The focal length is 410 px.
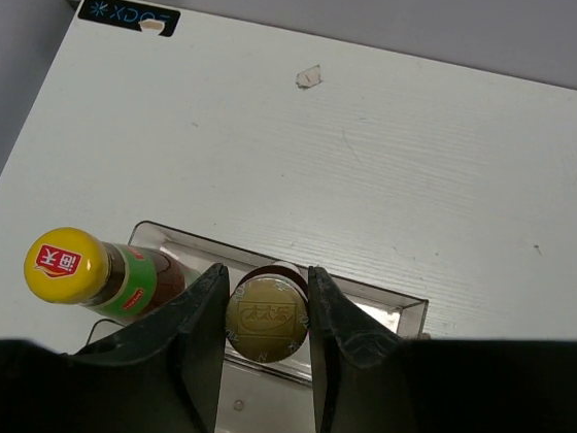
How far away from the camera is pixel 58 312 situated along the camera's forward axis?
1.157 ft

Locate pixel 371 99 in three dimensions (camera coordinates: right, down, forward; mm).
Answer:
(82, -115, 402)

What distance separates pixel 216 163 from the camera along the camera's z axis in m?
0.388

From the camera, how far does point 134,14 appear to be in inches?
17.28

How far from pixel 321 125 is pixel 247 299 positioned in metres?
0.293

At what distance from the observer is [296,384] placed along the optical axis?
13.01 inches

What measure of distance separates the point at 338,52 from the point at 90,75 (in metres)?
0.259

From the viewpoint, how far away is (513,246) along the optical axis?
0.358 m

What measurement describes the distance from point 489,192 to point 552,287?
9.7 cm

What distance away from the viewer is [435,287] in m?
0.350

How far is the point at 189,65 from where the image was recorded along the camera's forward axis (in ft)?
1.376

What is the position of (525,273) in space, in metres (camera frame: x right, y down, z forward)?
(0.207, 0.050, 0.351)

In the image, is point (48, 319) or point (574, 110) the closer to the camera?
point (48, 319)

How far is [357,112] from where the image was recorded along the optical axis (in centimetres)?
39.9

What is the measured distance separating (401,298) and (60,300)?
229mm

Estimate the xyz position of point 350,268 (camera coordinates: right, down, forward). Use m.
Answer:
(0.055, 0.046, 0.356)

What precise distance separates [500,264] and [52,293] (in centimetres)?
34.1

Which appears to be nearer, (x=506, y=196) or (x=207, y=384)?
(x=207, y=384)

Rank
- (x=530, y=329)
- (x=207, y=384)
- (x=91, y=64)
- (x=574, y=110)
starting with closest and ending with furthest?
(x=207, y=384) → (x=530, y=329) → (x=574, y=110) → (x=91, y=64)

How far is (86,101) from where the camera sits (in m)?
0.412

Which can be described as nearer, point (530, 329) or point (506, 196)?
point (530, 329)

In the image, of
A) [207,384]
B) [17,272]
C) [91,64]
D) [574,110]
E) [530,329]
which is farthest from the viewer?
[91,64]

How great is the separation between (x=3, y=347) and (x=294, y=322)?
0.321 feet
